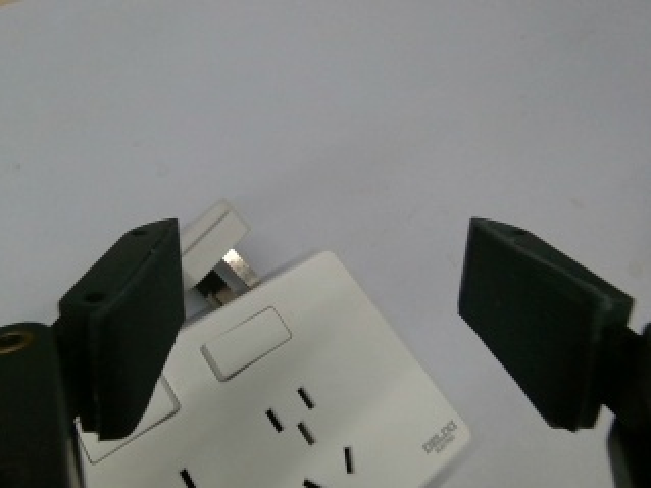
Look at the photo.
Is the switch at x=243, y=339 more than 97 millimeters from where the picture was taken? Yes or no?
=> yes
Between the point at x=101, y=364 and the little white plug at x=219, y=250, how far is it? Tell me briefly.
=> ~92 millimeters
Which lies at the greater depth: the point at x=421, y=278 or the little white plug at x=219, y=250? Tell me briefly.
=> Farther: the point at x=421, y=278
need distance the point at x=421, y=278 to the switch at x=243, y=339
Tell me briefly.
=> The distance is about 91 millimeters.
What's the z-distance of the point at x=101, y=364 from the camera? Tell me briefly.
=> Roughly 68 millimeters.
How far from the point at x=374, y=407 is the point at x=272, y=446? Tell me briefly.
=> Best guess: 36 millimeters.
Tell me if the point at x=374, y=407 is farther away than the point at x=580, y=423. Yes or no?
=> yes
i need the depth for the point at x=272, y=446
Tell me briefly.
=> Close to 139 millimeters.
